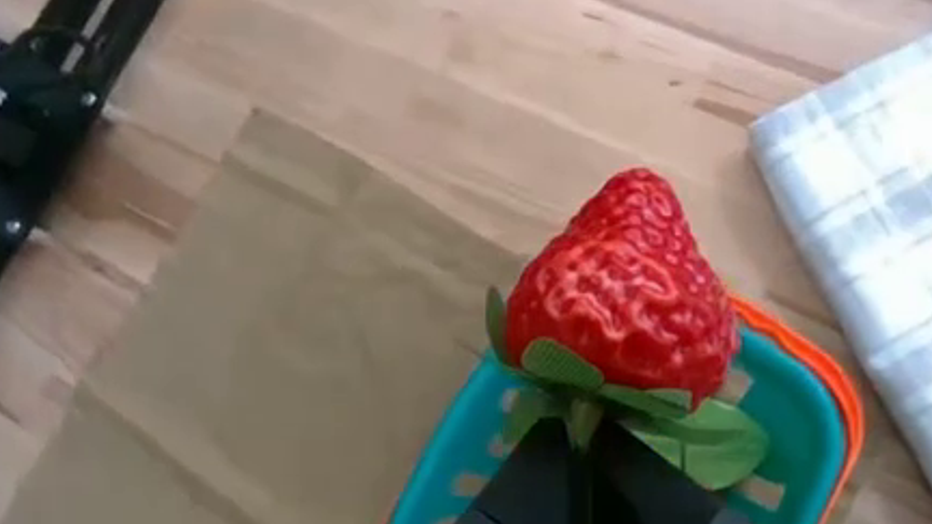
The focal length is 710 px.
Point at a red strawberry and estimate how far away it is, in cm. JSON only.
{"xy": [620, 294], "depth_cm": 10.1}
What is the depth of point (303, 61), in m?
0.51
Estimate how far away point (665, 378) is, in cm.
10.1
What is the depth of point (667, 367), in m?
0.10
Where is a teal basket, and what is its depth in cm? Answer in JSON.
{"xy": [784, 499], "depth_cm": 30.9}
